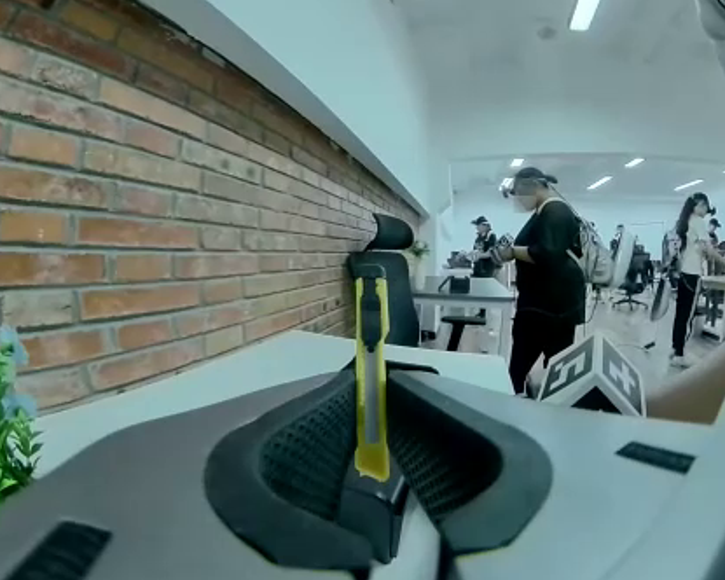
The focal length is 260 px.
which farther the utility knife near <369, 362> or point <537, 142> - point <537, 142>
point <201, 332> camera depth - 547 mm
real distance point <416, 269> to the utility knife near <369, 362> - 1743 mm
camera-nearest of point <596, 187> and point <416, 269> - point <416, 269>
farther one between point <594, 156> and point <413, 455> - point <594, 156>
